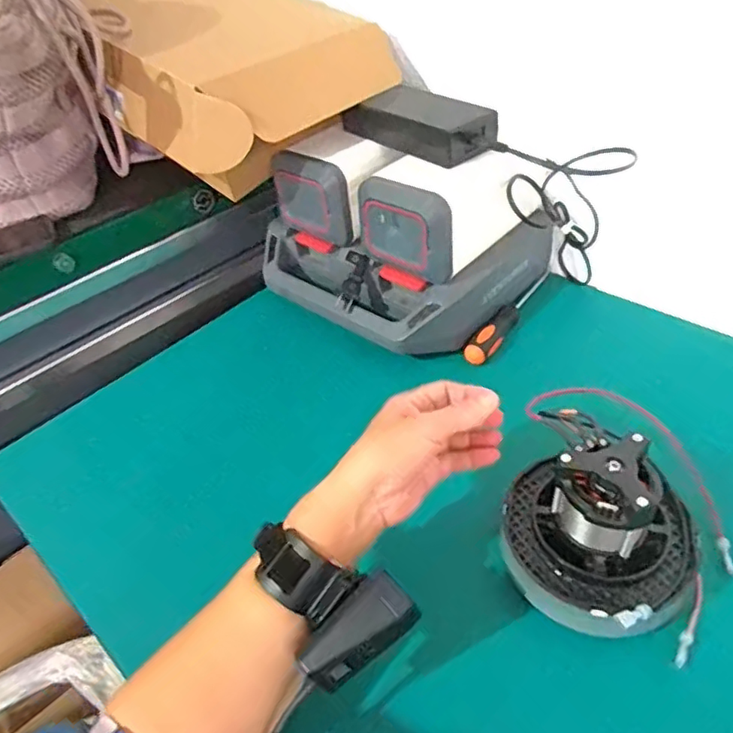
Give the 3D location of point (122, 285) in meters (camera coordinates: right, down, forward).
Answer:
(-0.291, -0.097, 0.694)

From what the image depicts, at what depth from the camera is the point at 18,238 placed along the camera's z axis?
0.639m

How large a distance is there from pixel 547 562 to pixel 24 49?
0.593 meters

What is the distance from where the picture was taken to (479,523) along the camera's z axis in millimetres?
477

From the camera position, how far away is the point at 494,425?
1.395 feet

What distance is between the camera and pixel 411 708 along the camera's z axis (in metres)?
0.373

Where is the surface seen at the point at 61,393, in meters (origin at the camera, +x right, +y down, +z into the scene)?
(-0.359, 0.032, 0.689)

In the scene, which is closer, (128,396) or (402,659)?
(402,659)

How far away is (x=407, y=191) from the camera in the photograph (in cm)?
54.6

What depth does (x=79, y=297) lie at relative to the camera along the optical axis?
65.9 centimetres

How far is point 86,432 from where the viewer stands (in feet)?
2.073

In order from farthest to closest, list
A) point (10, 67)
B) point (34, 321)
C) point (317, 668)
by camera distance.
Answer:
point (34, 321)
point (10, 67)
point (317, 668)

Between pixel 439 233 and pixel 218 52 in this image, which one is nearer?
pixel 439 233

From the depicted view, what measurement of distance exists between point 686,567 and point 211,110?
55.5 centimetres

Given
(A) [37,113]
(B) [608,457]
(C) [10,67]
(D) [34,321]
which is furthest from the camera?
(D) [34,321]

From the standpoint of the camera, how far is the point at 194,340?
2.211 ft

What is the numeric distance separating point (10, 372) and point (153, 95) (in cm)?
33.6

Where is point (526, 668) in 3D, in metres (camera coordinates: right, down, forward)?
(0.105, 0.199, 0.384)

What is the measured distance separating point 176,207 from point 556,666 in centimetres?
60.1

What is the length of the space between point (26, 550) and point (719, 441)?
78.1cm

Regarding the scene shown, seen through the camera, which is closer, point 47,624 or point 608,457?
point 608,457

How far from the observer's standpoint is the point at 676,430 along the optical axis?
1.776 ft

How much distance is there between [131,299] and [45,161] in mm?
180
